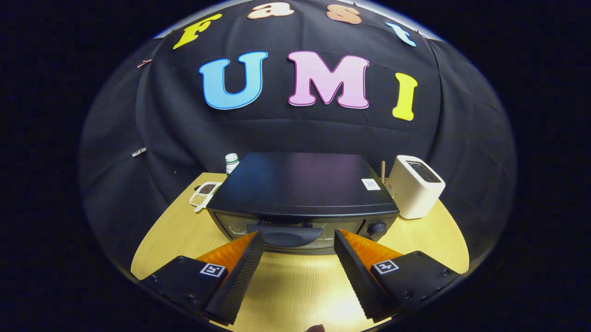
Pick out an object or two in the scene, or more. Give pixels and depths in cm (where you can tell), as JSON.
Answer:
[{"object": "round wooden table", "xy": [175, 234]}, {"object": "cream pop-up toaster", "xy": [416, 185], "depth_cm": 33.3}, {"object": "small white sticker", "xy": [370, 183], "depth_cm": 27.0}, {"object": "dark curved handle", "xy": [289, 236], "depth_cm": 19.4}, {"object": "white bottle", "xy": [231, 162], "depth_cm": 49.7}, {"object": "black toaster oven", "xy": [303, 194], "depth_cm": 24.9}]

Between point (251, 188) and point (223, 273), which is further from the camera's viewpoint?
point (251, 188)

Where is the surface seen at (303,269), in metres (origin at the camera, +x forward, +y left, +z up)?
(0.277, -0.010, -0.253)

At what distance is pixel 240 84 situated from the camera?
544 millimetres

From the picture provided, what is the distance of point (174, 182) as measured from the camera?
68.4 cm

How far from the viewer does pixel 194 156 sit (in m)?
0.72

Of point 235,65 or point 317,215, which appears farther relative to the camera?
point 235,65

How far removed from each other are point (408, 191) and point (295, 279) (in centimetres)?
41.7

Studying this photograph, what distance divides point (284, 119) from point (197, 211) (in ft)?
1.88

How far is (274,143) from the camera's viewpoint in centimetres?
73.0

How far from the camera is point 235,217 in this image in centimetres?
22.2

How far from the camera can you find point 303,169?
0.32 metres

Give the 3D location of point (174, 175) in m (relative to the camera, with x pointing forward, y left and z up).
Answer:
(0.680, 0.746, -0.026)

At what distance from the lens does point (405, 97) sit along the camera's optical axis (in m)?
0.57

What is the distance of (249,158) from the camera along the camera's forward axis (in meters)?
0.36

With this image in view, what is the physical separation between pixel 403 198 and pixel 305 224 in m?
0.38

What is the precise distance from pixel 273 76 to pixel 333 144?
0.48 meters
